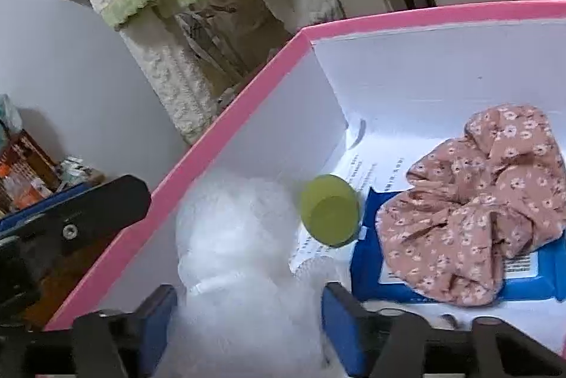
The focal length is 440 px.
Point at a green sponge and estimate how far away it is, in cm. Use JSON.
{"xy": [330, 210], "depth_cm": 28.2}
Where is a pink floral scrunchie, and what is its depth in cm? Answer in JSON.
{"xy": [480, 205], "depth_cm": 18.7}
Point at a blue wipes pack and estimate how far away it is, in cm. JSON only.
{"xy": [534, 274], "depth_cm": 18.3}
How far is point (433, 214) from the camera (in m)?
0.22
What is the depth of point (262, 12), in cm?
127.5
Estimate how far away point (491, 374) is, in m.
0.06
